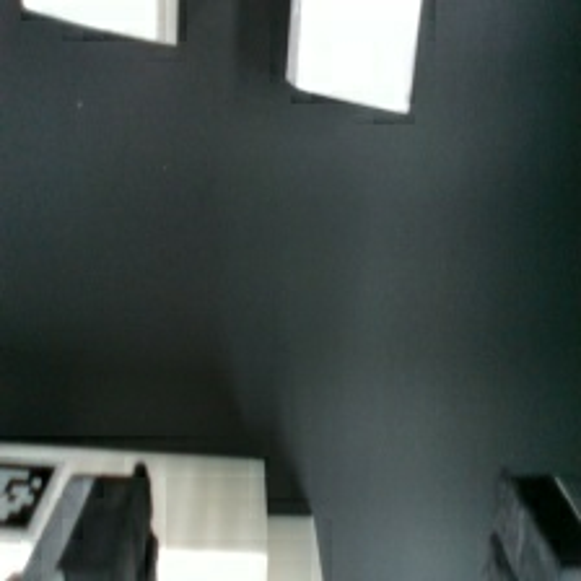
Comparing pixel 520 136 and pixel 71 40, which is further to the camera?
pixel 520 136

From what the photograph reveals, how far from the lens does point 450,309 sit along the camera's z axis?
153 mm

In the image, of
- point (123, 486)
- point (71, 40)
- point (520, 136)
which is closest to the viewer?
point (123, 486)

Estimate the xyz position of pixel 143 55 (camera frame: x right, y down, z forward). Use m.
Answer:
(-0.046, -0.040, 0.127)

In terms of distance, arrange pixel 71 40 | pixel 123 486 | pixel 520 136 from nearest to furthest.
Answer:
pixel 123 486 → pixel 71 40 → pixel 520 136

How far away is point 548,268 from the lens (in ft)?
0.508

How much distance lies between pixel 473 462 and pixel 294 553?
0.246ft

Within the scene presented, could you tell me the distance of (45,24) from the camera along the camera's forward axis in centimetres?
12.2

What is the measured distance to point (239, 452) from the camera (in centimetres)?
15.3

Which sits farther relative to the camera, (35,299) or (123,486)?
(35,299)

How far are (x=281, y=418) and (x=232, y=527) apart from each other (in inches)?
1.18

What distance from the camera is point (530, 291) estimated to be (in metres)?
0.156

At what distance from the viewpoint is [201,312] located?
0.142 metres

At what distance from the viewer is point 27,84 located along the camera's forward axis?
0.125 meters

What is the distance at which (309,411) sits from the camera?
6.04 inches

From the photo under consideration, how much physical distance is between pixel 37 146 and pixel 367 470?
131 millimetres

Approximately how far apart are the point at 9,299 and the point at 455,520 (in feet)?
0.561

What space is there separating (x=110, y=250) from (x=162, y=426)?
0.039 meters

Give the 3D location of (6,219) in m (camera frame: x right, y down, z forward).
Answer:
(-0.092, -0.012, 0.130)

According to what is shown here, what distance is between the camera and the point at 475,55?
138 millimetres

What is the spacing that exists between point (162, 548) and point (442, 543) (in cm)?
11.2

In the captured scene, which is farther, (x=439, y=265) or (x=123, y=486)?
(x=439, y=265)

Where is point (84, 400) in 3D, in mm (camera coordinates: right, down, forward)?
(-73, 22, 142)
